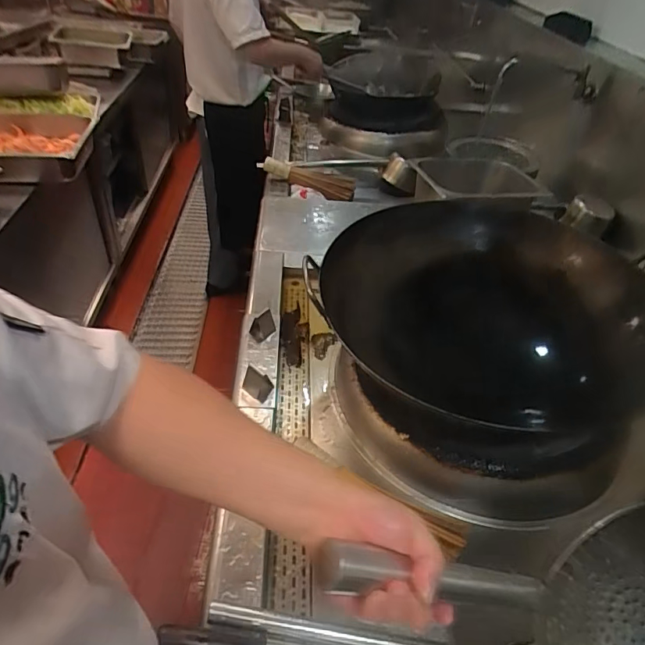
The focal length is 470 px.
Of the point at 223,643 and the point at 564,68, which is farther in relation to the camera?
the point at 564,68

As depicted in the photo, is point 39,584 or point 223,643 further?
point 223,643

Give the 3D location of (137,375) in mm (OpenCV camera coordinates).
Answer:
(-145, 41, 366)

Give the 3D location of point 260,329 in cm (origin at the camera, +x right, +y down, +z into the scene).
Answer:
(-12.4, 1.5, 93.4)

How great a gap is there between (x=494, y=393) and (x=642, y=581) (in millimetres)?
287

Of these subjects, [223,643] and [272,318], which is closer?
[223,643]

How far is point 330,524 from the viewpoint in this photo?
365mm

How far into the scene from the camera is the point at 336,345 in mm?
1010

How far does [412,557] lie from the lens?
0.350 m

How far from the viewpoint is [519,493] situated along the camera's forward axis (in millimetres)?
718

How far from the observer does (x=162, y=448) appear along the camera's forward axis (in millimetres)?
363

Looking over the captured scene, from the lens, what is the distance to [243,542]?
63.0 cm

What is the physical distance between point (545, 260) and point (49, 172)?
1304 mm

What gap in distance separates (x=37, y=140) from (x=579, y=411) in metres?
1.583

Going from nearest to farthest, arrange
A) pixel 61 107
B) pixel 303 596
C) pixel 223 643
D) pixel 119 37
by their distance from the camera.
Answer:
pixel 223 643 → pixel 303 596 → pixel 61 107 → pixel 119 37

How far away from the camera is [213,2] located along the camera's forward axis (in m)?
1.386

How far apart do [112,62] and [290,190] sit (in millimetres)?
1137

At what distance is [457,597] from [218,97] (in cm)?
166.3

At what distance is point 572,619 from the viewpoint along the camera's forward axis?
1.559 ft

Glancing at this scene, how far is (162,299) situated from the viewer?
2290mm

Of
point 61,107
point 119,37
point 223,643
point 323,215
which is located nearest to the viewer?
point 223,643

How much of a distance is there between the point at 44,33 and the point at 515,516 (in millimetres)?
2383

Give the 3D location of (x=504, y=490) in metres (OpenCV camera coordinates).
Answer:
(0.280, 0.259, 0.718)
